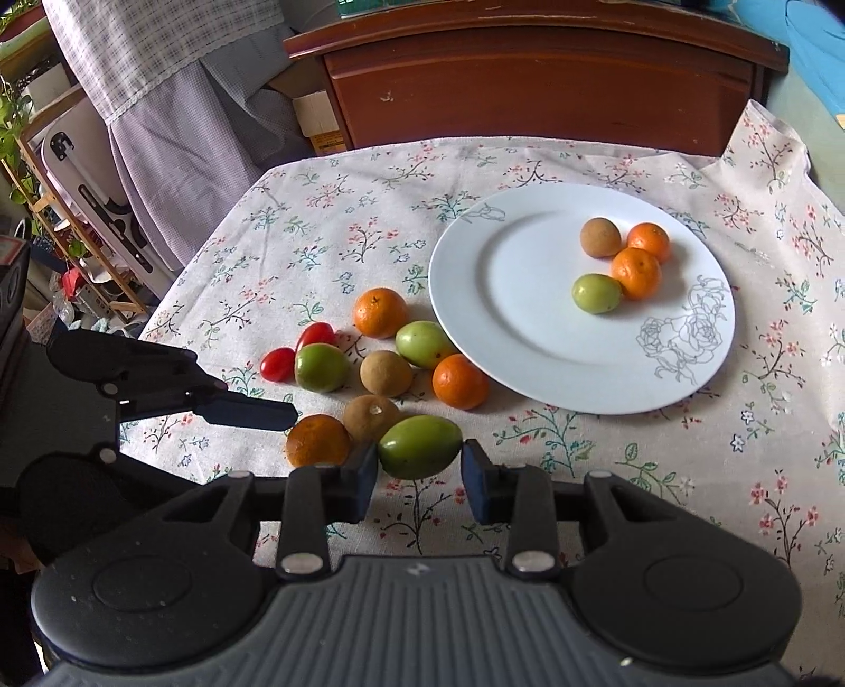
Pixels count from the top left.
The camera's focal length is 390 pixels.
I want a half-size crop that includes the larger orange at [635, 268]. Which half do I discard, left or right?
left
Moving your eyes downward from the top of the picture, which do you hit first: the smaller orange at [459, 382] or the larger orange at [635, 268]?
the larger orange
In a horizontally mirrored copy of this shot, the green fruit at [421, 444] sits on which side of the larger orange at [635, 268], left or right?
right
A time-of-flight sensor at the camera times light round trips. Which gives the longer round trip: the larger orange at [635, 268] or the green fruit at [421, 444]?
the larger orange
